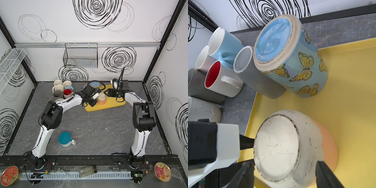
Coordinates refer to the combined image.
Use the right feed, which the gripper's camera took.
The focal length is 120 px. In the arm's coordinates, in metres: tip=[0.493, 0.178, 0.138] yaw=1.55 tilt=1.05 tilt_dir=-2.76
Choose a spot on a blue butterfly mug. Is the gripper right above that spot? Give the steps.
Blue butterfly mug: pixel (293, 59)
Spot straight below the gripper: (302, 166)
Error right in the picture ≈ 0.003 m
Error up in the picture ≈ 0.112 m
Picture right, in the arm's axes = (cos(yaw), sin(yaw)) = (cos(1.55), sin(1.55)) = (0.021, 1.000)
Picture up, in the arm's axes = (-sin(yaw), cos(yaw)) = (-1.000, 0.021)
Move = error right · picture right + error up · picture up = 0.003 · (0.021, 1.000) + 0.112 · (-1.000, 0.021) = (-0.112, 0.005) m
New position = tip + move = (0.493, 0.178) + (-0.112, 0.005) = (0.381, 0.183) m
Length of the move = √((-0.112)² + 0.005²) = 0.112 m
Lined up (within 0.02 m)? 0.112 ≥ 0.02, so no
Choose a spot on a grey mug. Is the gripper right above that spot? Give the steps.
Grey mug: pixel (257, 76)
Spot straight below the gripper: (302, 166)
Error right in the picture ≈ -0.086 m
Error up in the picture ≈ 0.136 m
Picture right, in the arm's axes = (cos(yaw), sin(yaw)) = (cos(1.55), sin(1.55)) = (0.021, 1.000)
Picture up, in the arm's axes = (-sin(yaw), cos(yaw)) = (-1.000, 0.021)
Move = error right · picture right + error up · picture up = -0.086 · (0.021, 1.000) + 0.136 · (-1.000, 0.021) = (-0.138, -0.083) m
New position = tip + move = (0.493, 0.178) + (-0.138, -0.083) = (0.355, 0.095) m
Length of the move = √((-0.138)² + (-0.083)²) = 0.161 m
Lined up (within 0.02 m)? 0.161 ≥ 0.02, so no
